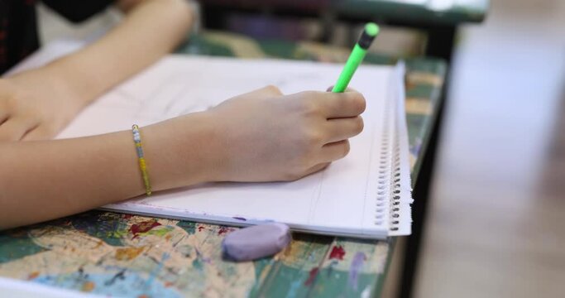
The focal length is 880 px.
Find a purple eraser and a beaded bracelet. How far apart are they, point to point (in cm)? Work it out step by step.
Purple eraser: at (256, 242), depth: about 55.1 cm
Beaded bracelet: at (141, 159), depth: about 59.9 cm
Difference in the image plane: about 9.5 cm
Depth difference = 59.9 - 55.1 = 4.8 cm
Straight-line distance = sqrt(difference in the image plane^2 + depth difference^2) = sqrt(9.5^2 + 4.8^2) = 10.6 cm
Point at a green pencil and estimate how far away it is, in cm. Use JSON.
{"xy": [356, 56], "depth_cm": 58.9}
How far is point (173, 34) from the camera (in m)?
0.848
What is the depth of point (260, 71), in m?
0.793
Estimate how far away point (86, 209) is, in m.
0.589
